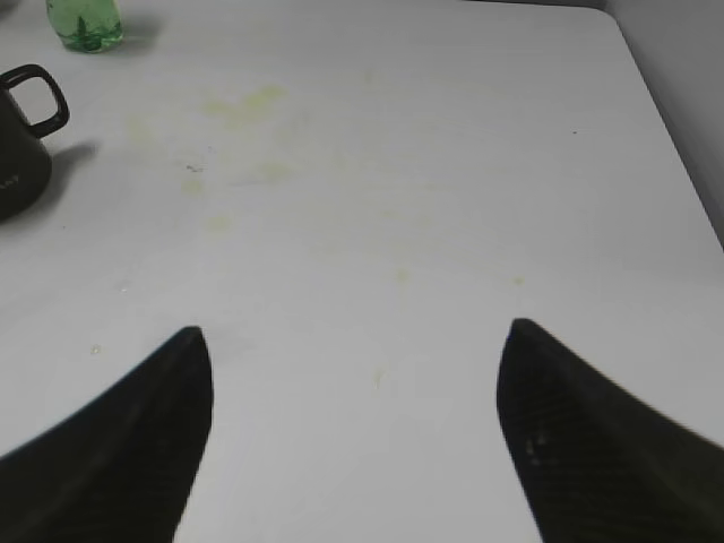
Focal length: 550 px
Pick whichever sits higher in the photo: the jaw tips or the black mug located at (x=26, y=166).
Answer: the black mug located at (x=26, y=166)
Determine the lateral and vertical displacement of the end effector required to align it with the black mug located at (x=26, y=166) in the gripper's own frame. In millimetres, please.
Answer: left 227 millimetres, down 35 millimetres
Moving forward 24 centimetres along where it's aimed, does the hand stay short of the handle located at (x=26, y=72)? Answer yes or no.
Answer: yes
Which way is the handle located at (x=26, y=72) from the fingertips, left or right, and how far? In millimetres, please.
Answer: left 224 millimetres
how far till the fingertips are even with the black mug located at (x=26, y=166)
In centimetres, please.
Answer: 28.7 centimetres
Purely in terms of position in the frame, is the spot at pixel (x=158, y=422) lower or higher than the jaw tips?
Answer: lower
